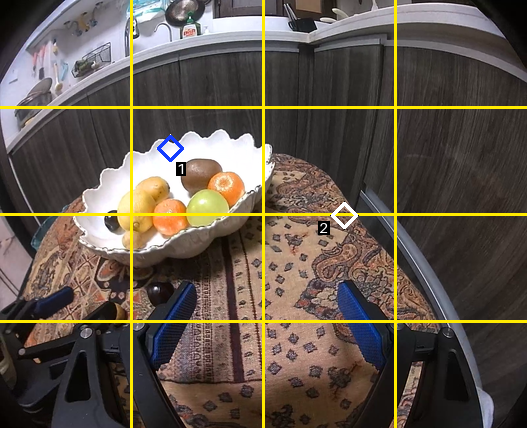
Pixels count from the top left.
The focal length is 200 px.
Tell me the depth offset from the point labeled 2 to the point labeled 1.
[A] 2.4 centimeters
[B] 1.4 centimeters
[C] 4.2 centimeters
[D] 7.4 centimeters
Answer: D
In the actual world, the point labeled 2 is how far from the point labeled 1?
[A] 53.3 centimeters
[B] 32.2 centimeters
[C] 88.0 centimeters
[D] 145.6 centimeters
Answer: B
